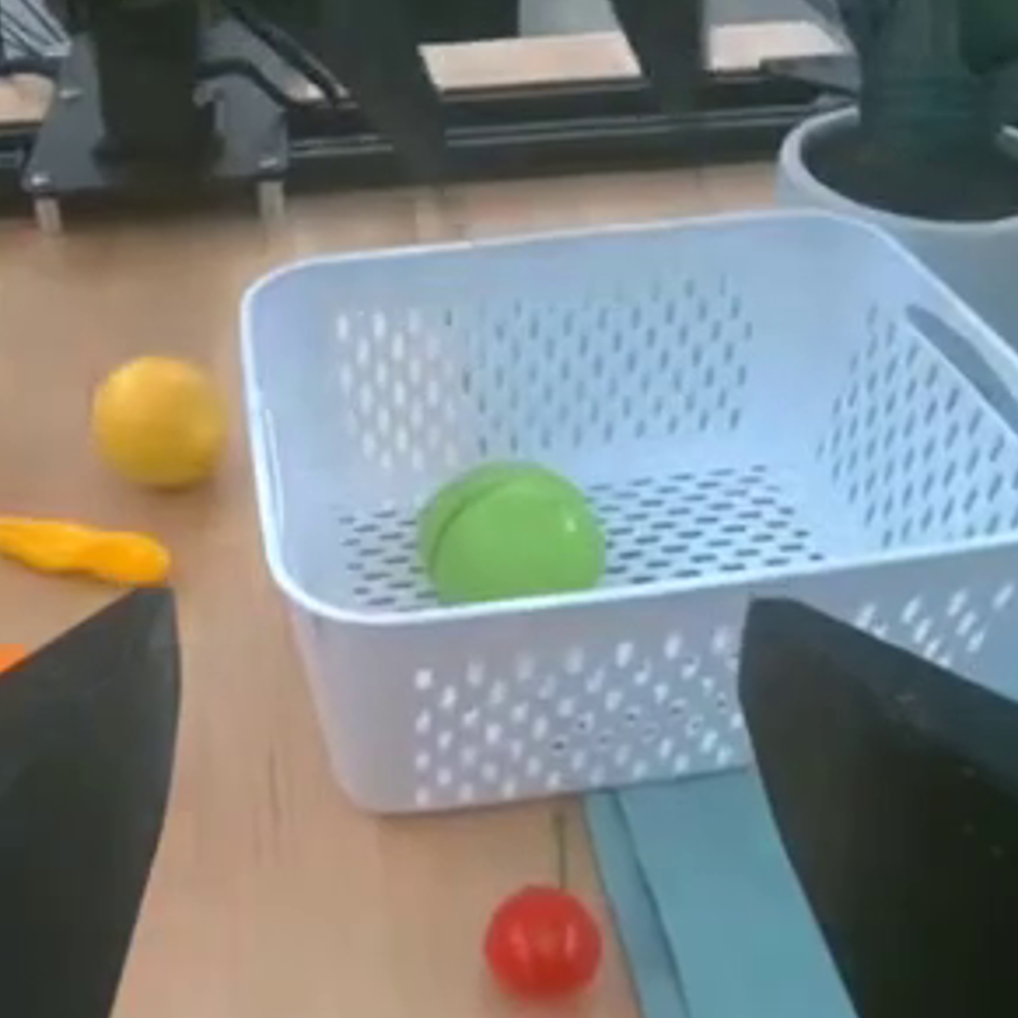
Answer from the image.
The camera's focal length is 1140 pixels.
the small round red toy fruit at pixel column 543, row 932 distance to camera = 25cm.
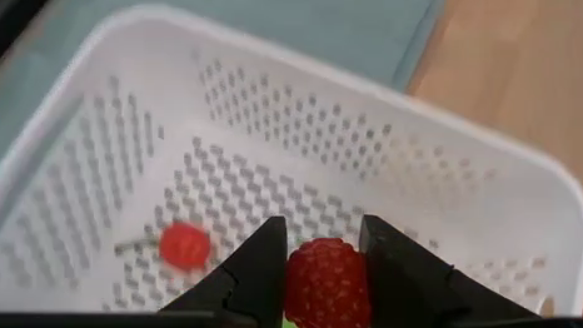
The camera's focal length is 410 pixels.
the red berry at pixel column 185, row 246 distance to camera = 19cm.
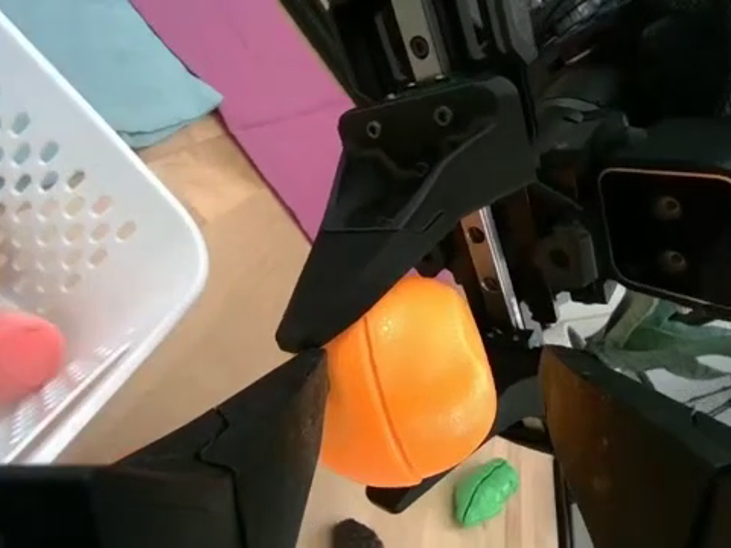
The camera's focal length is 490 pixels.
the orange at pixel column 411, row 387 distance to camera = 11cm.
